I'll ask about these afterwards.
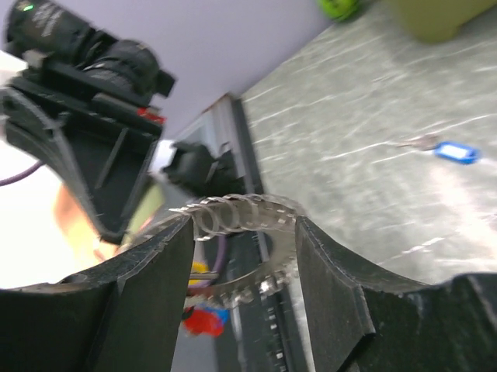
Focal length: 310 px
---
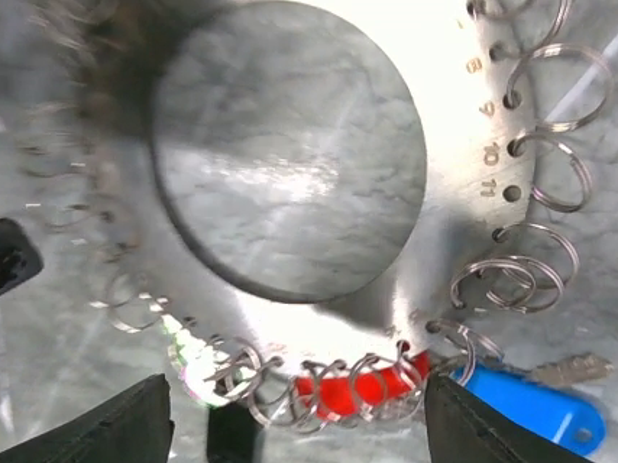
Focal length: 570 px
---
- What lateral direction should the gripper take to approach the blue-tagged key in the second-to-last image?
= right
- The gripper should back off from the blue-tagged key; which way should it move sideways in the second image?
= left
